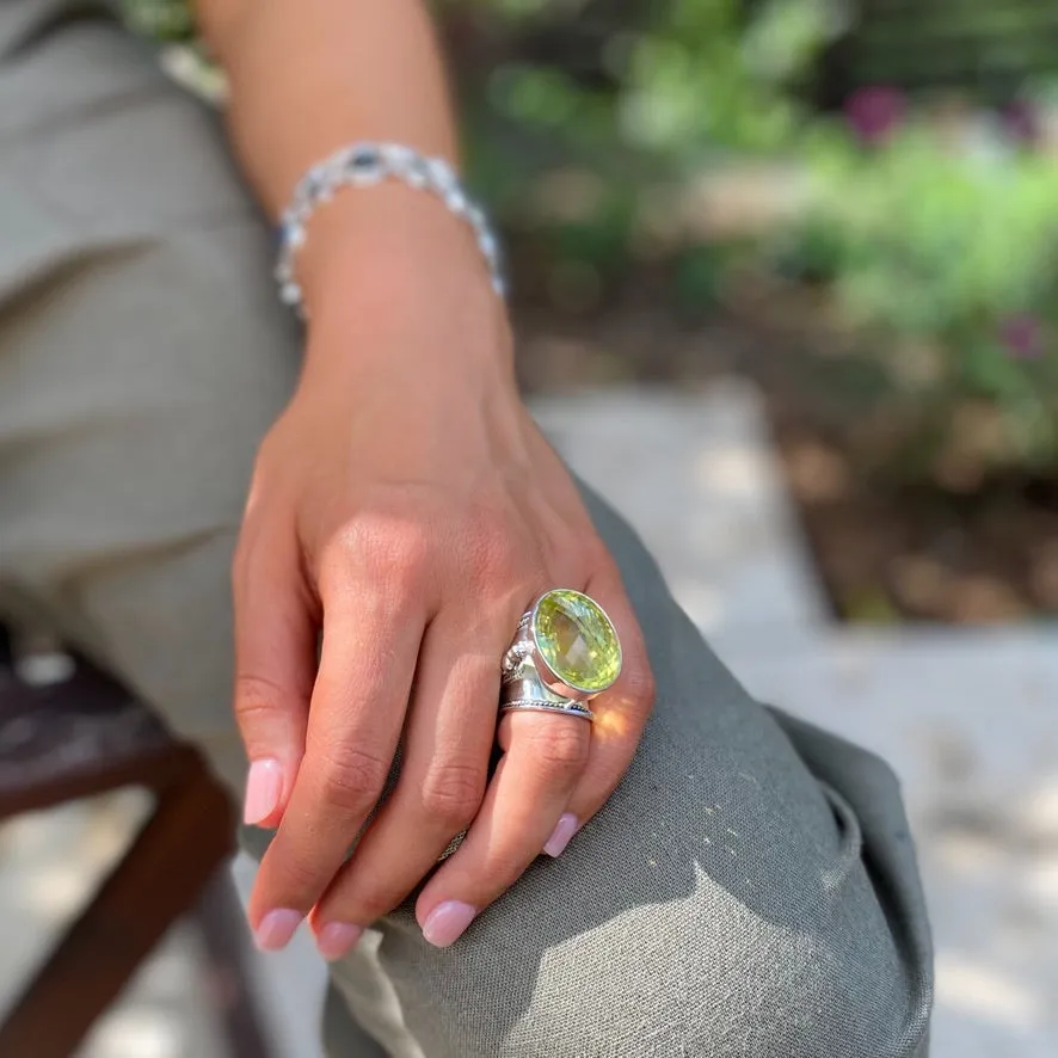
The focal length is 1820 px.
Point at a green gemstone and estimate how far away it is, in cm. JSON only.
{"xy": [577, 640], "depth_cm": 37.8}
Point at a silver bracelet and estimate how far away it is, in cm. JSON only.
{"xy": [367, 174], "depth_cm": 44.6}
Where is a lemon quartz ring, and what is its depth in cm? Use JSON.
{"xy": [560, 654], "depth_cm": 37.5}
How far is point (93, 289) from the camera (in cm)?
45.0
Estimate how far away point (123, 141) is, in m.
0.469
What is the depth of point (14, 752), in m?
0.459
